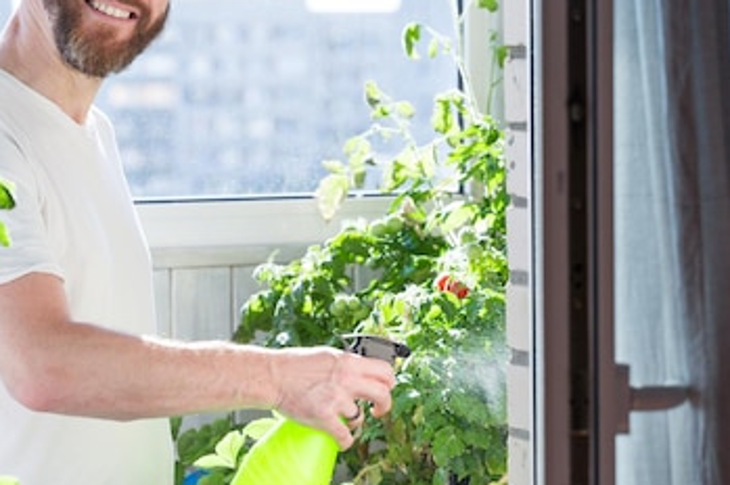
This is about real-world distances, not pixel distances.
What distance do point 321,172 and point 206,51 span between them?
0.33 metres

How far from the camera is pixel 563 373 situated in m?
1.82

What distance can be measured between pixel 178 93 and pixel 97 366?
3.32 ft

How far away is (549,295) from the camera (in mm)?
1810

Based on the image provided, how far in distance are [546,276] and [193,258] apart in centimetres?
139

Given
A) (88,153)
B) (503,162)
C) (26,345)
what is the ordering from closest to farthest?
(26,345)
(88,153)
(503,162)

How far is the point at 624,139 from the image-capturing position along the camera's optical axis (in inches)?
79.5

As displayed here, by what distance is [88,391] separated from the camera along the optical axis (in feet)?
7.02

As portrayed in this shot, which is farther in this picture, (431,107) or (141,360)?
(431,107)

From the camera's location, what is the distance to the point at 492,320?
2.86 metres

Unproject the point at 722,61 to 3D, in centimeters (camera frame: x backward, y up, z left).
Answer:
(-202, 20, -39)

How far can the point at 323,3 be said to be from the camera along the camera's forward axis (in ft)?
10.3

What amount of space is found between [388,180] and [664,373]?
1158 mm

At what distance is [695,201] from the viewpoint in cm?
199

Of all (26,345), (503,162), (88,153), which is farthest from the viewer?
(503,162)

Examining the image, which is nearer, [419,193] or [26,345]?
[26,345]

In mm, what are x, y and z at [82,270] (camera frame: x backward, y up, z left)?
(-2426, -38, 376)

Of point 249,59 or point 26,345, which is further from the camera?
point 249,59

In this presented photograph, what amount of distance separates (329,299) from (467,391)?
29 cm

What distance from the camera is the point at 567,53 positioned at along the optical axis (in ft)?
5.90

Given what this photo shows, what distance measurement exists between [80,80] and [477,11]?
3.15 feet

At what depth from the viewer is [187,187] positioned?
10.2 ft

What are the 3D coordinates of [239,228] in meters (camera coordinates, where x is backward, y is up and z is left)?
(-3.15, 0.02, 0.22)
